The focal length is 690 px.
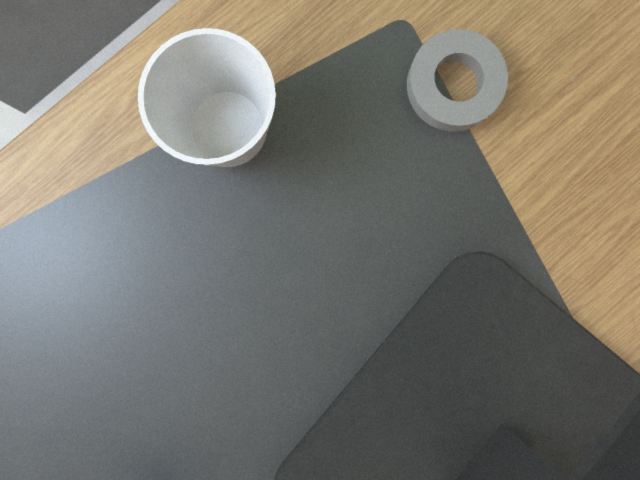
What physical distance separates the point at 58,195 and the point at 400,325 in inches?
9.59

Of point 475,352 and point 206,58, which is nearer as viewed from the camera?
point 206,58

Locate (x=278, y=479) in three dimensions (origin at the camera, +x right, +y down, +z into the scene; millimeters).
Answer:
(-27, 154, 439)

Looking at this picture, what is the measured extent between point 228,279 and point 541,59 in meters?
0.26

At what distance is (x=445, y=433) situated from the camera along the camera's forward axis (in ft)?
1.45

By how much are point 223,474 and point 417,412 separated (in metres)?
0.13

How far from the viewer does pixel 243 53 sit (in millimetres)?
390

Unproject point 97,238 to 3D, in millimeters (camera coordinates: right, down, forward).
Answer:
(-148, -1, 457)

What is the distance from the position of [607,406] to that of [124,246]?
332 mm

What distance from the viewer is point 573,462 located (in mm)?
439

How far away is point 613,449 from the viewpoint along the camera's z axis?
28.6cm

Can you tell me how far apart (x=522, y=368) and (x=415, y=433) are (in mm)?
81

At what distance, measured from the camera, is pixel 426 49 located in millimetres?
443

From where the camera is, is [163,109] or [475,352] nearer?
[163,109]

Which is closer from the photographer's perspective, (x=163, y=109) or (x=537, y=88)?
(x=163, y=109)

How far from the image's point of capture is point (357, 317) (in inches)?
17.88

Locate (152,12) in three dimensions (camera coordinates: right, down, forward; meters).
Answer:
(-0.264, -0.358, 1.078)

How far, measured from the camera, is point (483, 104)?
441mm

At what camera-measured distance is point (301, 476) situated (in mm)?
439

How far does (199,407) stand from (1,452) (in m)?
0.13

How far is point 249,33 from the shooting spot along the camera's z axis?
46.4 cm
